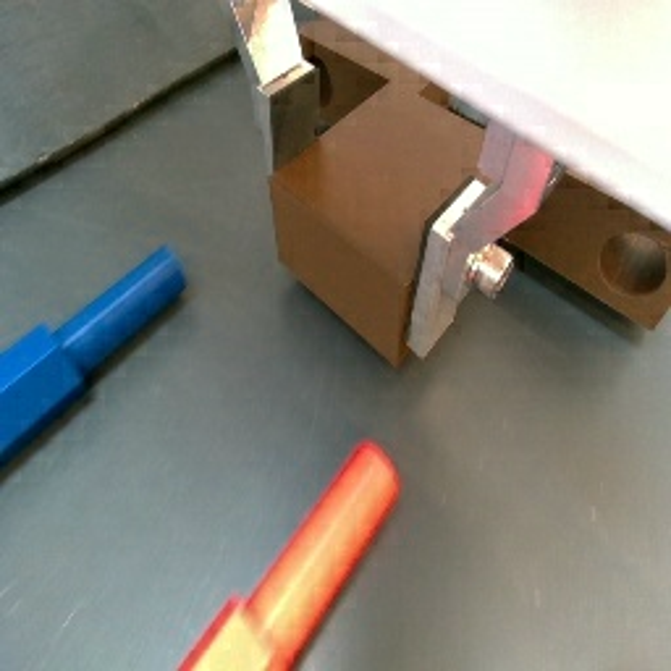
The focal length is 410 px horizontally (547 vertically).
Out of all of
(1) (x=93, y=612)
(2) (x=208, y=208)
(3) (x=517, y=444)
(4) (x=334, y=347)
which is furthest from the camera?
(2) (x=208, y=208)

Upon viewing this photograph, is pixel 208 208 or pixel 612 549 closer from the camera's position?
pixel 612 549

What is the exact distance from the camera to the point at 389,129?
6.75 inches

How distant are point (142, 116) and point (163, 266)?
0.409ft

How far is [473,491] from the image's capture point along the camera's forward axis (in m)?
0.12

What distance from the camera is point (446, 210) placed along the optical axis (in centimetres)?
11.4

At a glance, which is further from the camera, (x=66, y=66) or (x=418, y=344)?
(x=66, y=66)

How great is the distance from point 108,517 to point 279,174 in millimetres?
105

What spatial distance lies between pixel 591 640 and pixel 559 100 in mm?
102

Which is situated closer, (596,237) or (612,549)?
(612,549)

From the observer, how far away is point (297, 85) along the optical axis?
15.0 centimetres

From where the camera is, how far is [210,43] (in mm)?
255

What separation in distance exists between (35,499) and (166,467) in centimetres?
4.0

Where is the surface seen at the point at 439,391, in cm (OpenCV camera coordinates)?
(3.9, 1.4, 14.3)

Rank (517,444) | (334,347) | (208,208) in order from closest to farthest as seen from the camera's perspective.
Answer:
(517,444)
(334,347)
(208,208)

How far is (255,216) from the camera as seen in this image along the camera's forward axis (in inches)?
7.52

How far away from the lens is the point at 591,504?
0.12 metres

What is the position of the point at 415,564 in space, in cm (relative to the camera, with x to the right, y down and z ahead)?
(2.5, 4.8, 11.5)

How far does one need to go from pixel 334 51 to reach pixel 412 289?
0.13m

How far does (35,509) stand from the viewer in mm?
124

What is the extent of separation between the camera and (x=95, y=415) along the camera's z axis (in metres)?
0.14

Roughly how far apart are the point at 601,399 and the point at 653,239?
0.160 ft

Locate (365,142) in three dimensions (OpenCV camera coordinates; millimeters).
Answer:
(16, -60, 167)
